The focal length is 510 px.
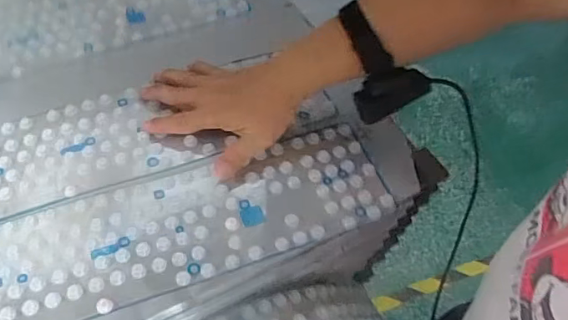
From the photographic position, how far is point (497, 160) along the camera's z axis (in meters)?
1.830

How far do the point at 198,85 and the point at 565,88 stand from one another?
1.700 meters

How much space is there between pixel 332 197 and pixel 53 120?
0.997ft

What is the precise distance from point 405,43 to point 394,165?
19.6 centimetres

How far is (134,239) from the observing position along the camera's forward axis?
461 mm

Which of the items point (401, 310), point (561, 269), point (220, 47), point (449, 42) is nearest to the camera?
point (561, 269)

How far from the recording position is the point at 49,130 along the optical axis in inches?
20.22

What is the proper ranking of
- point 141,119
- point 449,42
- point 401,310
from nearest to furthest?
point 449,42 < point 141,119 < point 401,310

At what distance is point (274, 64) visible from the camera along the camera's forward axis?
0.497m

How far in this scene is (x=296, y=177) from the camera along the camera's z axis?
516 millimetres

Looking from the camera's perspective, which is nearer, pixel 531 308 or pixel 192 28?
pixel 531 308

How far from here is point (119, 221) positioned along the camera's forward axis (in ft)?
1.538

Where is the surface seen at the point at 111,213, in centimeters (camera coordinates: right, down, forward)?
(-16.5, 5.1, 47.2)

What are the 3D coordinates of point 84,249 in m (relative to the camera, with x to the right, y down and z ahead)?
(-0.182, 0.082, 0.448)

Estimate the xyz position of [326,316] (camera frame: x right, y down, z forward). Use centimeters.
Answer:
(4.3, 16.2, 52.9)

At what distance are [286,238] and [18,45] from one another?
39.5cm

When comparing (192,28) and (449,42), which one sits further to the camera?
(192,28)

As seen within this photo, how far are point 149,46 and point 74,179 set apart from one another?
0.670 ft

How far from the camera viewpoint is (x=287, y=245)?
0.479 meters

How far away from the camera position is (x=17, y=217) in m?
0.455

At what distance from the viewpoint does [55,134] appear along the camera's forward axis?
512 millimetres

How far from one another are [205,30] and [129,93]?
5.55 inches

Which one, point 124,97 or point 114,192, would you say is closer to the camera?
point 114,192
